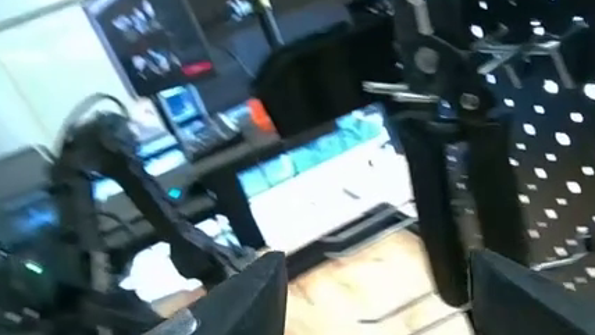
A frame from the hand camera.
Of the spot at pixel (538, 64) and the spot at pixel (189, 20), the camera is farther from the spot at pixel (189, 20).
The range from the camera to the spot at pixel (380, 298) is 27.3 in.
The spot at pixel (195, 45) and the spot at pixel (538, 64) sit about 41.8 in from each other.
